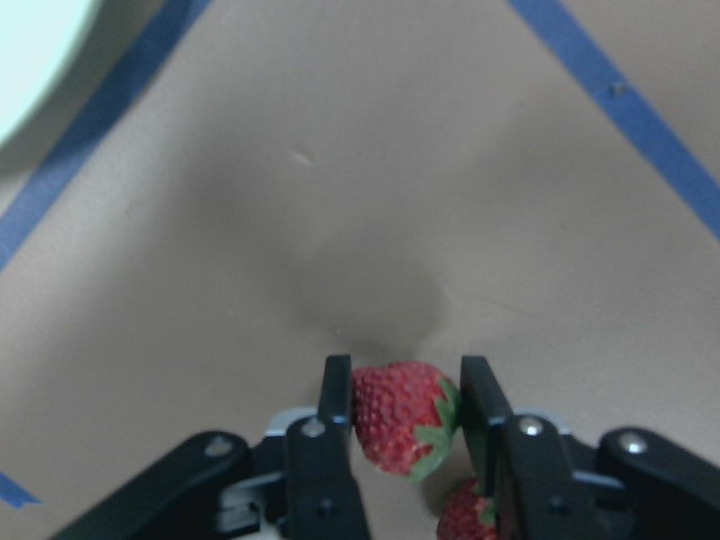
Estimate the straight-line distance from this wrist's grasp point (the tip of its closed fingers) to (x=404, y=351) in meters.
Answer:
0.014

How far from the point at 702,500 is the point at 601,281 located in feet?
0.253

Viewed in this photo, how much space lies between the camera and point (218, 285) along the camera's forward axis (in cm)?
16.2

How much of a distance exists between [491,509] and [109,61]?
167 mm

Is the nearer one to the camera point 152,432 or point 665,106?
point 665,106

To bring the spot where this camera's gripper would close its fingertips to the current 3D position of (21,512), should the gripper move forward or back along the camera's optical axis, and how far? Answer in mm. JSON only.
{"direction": "forward", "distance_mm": 30}

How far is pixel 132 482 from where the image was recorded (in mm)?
96

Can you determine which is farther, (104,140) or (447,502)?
(447,502)

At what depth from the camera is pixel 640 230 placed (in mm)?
151

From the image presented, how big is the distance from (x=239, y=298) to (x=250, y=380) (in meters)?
0.028

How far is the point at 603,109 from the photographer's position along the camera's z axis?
0.143 metres

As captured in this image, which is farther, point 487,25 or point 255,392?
point 255,392

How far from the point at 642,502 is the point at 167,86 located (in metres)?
0.150

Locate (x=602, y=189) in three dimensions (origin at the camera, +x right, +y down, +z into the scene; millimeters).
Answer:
(66, -22, 149)

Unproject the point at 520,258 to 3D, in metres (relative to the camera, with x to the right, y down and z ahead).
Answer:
(0.045, -0.003, 0.155)

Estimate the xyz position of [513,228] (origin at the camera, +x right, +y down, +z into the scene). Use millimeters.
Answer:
(42, -11, 153)

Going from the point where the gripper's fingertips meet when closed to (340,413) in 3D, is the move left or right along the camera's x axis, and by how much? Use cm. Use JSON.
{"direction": "left", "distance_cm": 1.8}

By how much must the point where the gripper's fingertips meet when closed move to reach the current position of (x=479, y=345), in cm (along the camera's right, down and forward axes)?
(2.3, -1.4, 0.4)

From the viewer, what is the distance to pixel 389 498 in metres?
0.181

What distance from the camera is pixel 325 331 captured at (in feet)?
0.540

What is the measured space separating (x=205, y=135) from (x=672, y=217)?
0.443ft

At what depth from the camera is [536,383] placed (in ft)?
0.545

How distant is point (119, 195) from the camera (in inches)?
6.12

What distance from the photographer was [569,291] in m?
0.157

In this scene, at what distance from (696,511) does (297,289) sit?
0.366 ft
